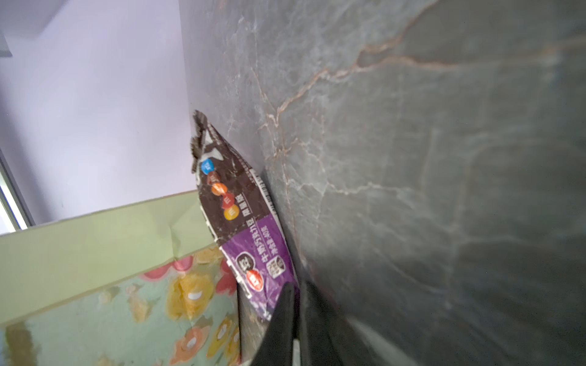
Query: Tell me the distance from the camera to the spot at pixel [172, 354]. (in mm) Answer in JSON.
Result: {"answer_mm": 183}
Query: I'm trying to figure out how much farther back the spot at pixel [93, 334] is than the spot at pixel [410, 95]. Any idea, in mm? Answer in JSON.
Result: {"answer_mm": 103}
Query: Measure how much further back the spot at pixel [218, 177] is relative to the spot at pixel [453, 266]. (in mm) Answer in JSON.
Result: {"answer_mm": 79}
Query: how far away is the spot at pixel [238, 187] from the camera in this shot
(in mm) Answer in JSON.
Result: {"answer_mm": 120}
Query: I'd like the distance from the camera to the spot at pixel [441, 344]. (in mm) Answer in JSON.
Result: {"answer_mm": 46}
